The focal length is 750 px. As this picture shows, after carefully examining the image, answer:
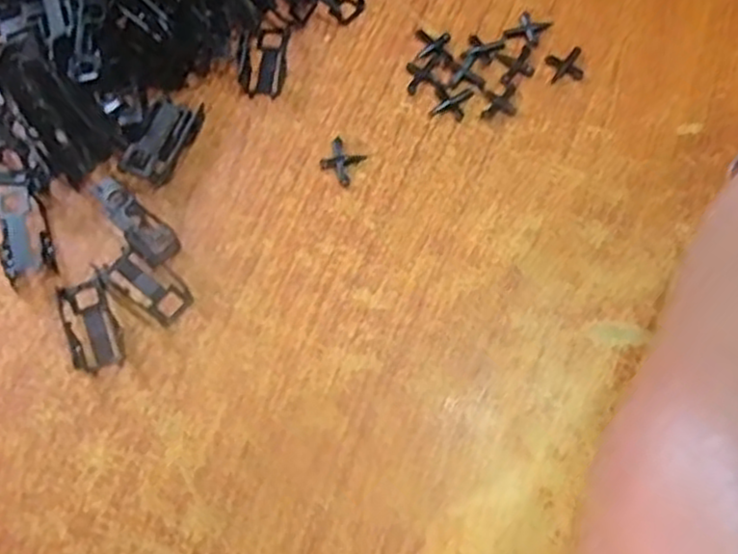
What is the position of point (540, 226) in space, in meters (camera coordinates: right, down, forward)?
(0.073, -0.021, 0.318)

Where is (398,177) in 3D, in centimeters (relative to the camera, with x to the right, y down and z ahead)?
(1.3, -4.4, 32.9)

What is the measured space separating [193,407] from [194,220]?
3.24 inches

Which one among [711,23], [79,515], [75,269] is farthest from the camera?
[711,23]

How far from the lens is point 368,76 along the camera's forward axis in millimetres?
353

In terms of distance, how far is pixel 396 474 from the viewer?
0.913 feet

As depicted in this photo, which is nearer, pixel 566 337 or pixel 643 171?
pixel 566 337

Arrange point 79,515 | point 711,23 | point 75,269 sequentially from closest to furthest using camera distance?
point 79,515
point 75,269
point 711,23

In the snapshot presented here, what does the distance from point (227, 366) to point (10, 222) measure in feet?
0.379

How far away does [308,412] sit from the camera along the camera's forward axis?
288mm

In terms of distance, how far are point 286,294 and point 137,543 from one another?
0.109 m

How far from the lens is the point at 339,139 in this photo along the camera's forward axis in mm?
337

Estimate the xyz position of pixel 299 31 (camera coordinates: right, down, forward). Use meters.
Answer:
(-0.034, -0.119, 0.365)

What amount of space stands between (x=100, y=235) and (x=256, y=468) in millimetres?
124

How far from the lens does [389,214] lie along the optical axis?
1.058ft

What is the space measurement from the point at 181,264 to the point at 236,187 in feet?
0.141

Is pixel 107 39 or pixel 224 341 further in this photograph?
pixel 107 39

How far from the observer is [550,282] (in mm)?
307

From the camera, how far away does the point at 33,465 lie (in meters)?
0.283

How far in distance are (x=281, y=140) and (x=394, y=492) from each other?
6.40 inches

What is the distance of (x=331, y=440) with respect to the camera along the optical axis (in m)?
0.283

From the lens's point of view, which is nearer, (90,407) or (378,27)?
(90,407)

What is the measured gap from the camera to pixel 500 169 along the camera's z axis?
1.085ft
